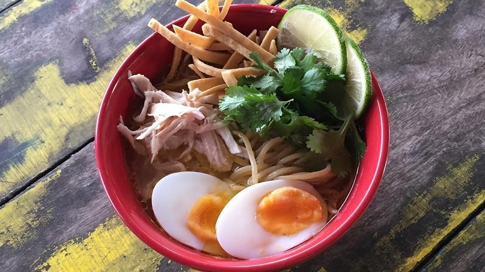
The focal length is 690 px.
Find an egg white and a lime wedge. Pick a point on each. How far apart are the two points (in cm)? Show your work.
Egg white: pixel (250, 231), depth ≈ 34.1 cm
Lime wedge: pixel (357, 79), depth ≈ 34.0 cm
Offset across the image ≈ 9.2 cm
Depth offset = 34.1 − 34.0 = 0.1 cm
Total distance = √(offset across the image² + depth offset²) = √(9.2² + 0.1²) = 9.2 cm
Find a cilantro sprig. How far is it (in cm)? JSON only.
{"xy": [297, 106], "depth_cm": 35.2}
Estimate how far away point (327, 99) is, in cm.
35.3
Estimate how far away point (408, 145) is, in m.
0.382
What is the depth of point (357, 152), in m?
0.354
